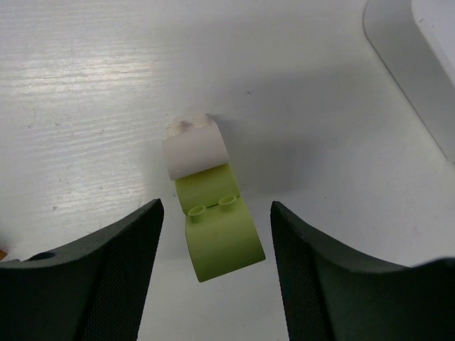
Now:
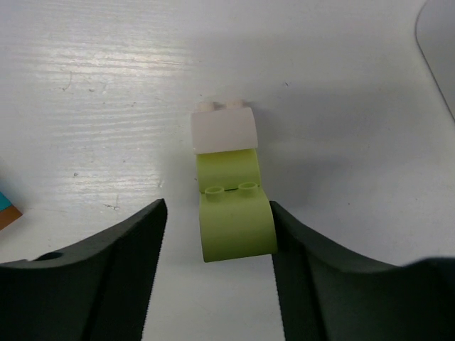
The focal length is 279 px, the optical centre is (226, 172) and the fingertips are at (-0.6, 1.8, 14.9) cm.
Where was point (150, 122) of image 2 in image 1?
[121, 147]
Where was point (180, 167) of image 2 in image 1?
[157, 185]
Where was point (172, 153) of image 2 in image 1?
[147, 173]
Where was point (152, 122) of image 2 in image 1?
[123, 147]
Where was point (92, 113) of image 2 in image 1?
[61, 146]
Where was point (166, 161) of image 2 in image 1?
[143, 182]
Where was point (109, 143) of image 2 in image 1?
[83, 172]
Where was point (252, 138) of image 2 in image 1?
[223, 156]
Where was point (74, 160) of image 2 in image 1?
[51, 194]
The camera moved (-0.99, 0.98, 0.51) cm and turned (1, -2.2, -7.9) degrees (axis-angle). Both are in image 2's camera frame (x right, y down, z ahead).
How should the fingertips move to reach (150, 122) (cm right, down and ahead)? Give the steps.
Match in image 1: (121, 147)
Lens distortion: small
With the camera's turn undone = (121, 147) rotated by (-1, 2.2, 7.9) degrees = (137, 139)
Disparity in y = 139 − 122 = 17 px
Pixels from centre = 139 − 172 = -33 px
Depth = (focal length × move down − pixels from centre × move ahead) / disparity = (279 × 0.98 − (-33) × 0.51) / 17 = (273.42 − (-16.83)) / 17 = 290.25 / 17 = 17.1 cm
Right of the camera = (x − centre x) × depth / focal length = (150 − 226) × 17.1 / 279 = -4.7 cm
Down from the camera = (y − centre y) × depth / focal length = (122 − 172) × 17.1 / 279 = -3.1 cm
Offset = (right, down, depth) − fingertips = (-4.7, -3.1, 17.1) − (-0.6, 1.8, 14.9) = (-4.1, -4.9, 2.2) cm
Between the fingers? no
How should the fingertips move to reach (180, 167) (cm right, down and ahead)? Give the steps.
Match in image 1: (157, 185)
Lens distortion: small
With the camera's turn undone = (157, 185) rotated by (-1, 2.2, 7.9) degrees = (167, 181)
Disparity in y = 181 − 167 = 14 px
Pixels from centre = 181 − 172 = 9 px
Depth = (focal length × move down − pixels from centre × move ahead) / disparity = (279 × 0.98 − 9 × 0.51) / 14 = (273.42 − 4.59) / 14 = 268.83 / 14 = 19.2 cm
Right of the camera = (x − centre x) × depth / focal length = (180 − 226) × 19.2 / 279 = -3.2 cm
Down from the camera = (y − centre y) × depth / focal length = (167 − 172) × 19.2 / 279 = -0.3 cm
Offset = (right, down, depth) − fingertips = (-3.2, -0.3, 19.2) − (-0.6, 1.8, 14.9) = (-2.6, -2.1, 4.3) cm
Between the fingers? no
